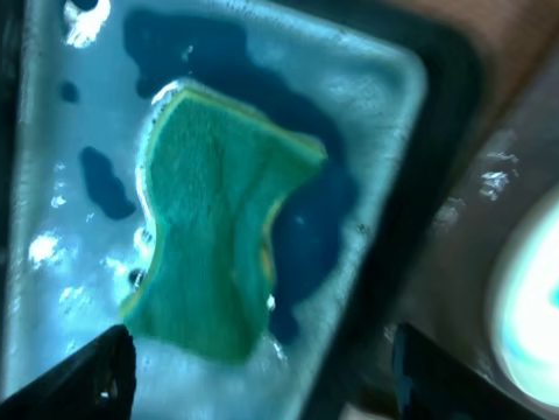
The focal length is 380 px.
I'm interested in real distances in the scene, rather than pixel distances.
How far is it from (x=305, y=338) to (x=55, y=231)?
0.478 feet

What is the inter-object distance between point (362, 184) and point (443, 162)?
0.044 meters

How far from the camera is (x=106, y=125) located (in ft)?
0.537

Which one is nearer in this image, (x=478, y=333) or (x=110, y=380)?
(x=110, y=380)

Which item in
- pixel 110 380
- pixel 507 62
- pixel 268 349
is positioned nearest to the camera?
pixel 110 380

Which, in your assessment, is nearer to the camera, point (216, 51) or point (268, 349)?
point (216, 51)

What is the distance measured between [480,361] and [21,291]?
0.279 meters

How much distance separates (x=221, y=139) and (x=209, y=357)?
0.103 metres

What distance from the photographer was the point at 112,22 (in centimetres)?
15.1

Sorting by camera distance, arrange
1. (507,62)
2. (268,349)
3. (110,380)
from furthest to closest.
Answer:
1. (268,349)
2. (507,62)
3. (110,380)

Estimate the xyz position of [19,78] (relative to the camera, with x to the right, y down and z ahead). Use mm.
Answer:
(-109, -55, 152)

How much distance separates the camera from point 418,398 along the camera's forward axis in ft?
0.267

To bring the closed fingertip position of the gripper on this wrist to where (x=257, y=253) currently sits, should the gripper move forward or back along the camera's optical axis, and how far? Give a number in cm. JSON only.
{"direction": "forward", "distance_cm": 7.7}

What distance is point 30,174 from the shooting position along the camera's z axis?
165mm

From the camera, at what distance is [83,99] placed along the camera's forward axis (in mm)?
158

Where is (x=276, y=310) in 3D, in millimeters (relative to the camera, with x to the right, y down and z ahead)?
(-2, 56, 211)

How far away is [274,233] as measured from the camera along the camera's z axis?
7.64 inches

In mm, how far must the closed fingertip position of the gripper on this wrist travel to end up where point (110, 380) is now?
35

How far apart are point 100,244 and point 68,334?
5.7cm

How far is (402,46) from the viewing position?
0.174 metres

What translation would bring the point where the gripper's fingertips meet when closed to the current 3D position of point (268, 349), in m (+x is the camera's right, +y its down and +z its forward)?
(-0.002, 0.047, 0.125)

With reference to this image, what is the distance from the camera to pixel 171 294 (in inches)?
6.65

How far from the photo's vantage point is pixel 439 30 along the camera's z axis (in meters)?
0.175

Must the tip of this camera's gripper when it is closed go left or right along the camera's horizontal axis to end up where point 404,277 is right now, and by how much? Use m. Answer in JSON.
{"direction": "right", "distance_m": 0.076}

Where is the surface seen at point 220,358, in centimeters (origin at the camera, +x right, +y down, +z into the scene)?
(-2.8, 7.1, 18.0)

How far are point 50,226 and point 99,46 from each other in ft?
0.282

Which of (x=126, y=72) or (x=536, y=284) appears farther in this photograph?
(x=536, y=284)
